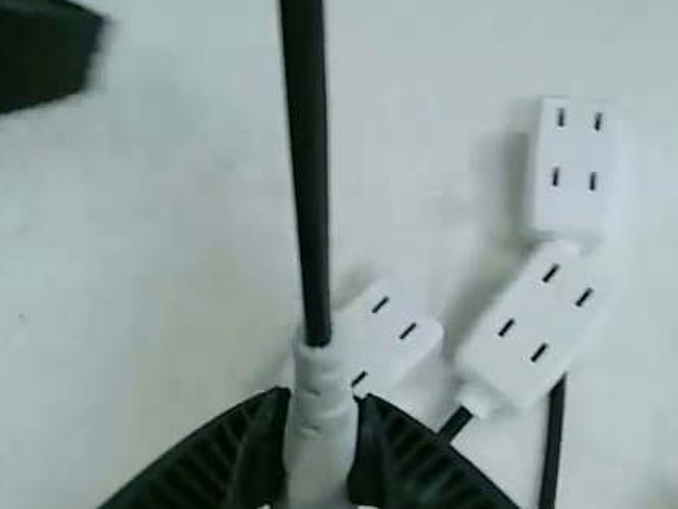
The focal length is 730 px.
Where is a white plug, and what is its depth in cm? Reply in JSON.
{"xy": [529, 334], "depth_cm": 22.5}
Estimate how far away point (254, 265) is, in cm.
26.5
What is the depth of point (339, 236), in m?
0.26
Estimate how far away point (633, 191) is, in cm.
25.5
